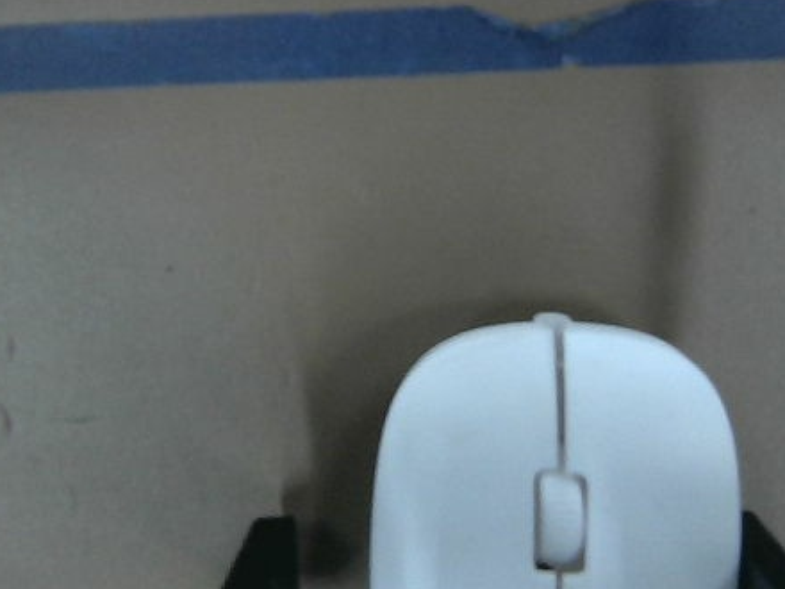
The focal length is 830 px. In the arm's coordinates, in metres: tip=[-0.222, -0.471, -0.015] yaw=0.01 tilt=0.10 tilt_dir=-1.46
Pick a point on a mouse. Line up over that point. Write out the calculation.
Mouse: at (555, 491)
Spot straight below the gripper: (500, 545)
Error right in the picture ≈ 0.006 m
Error up in the picture ≈ 0.027 m
Picture right, in the arm's axes = (cos(yaw), sin(yaw)) = (cos(0.01), sin(0.01)) = (1.000, 0.010)
Picture up, in the arm's axes = (-sin(yaw), cos(yaw)) = (-0.010, 1.000)
Move = error right * picture right + error up * picture up = 0.006 * (1.000, 0.010) + 0.027 * (-0.010, 1.000) = (0.006, 0.027) m
Goal = tip + move = (-0.222, -0.471) + (0.006, 0.027) = (-0.216, -0.444) m
Distance to move = sqrt(0.006^2 + 0.027^2) = 0.028 m
Already lined up (within 0.02 m)? 0.028 >= 0.02, so no
